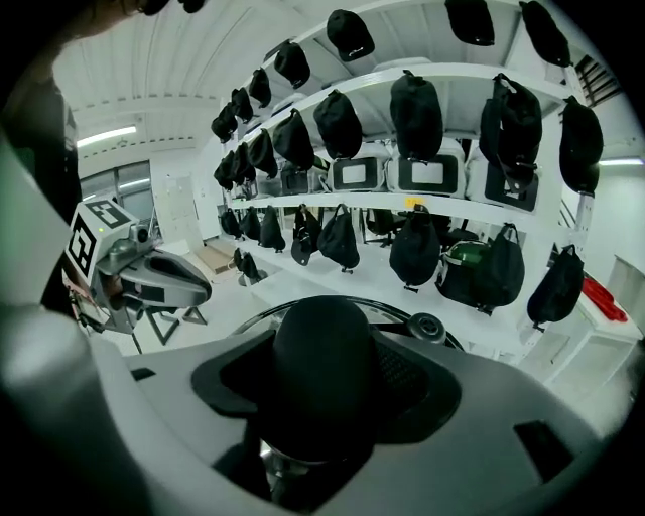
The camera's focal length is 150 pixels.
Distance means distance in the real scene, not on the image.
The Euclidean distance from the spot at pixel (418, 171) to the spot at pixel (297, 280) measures 4.5 ft.
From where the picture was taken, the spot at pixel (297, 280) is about 5.2 ft away.
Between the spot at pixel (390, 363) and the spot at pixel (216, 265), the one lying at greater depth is the spot at pixel (216, 265).
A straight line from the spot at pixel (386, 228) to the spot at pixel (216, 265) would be 8.8 ft long.
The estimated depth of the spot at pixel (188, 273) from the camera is 0.5 ft.
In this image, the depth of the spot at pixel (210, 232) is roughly 11.2 ft.
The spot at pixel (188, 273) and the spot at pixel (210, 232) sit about 14.0 ft from each other.
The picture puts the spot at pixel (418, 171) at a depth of 1.6 ft.
